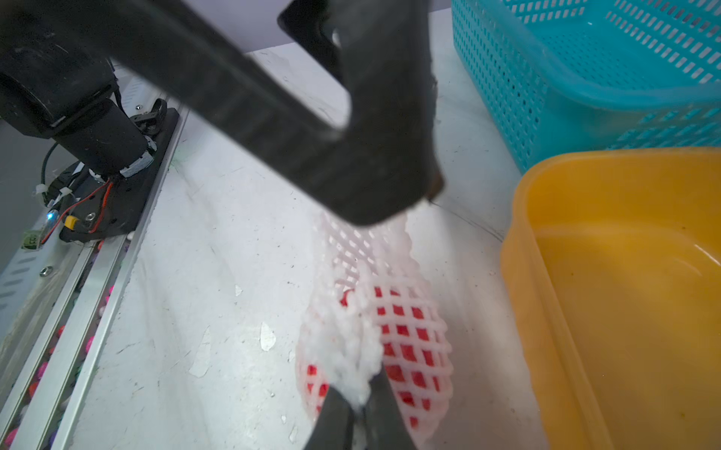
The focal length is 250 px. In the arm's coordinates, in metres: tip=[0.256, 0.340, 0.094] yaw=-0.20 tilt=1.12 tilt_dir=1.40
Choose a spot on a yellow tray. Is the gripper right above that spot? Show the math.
Yellow tray: at (612, 250)
Where the gripper would land: (357, 363)
Offset right in the picture ~ 0.180 m
Offset up in the picture ~ 0.078 m
Picture right, in the arm's axes = (cos(yaw), sin(yaw)) = (cos(-0.20), sin(-0.20)) = (0.980, -0.199)
Picture up, in the arm's axes = (-sin(yaw), cos(yaw)) = (0.199, 0.980)
Move = offset right * picture right + offset up * picture up = 0.180 * (0.980, -0.199) + 0.078 * (0.199, 0.980) = (0.192, 0.041) m
Goal = tip + move = (0.256, 0.340) + (0.192, 0.041) = (0.448, 0.381) m
Length of the move = sqrt(0.192**2 + 0.041**2) = 0.196 m
Lined up (within 0.02 m)? 0.196 >= 0.02, so no
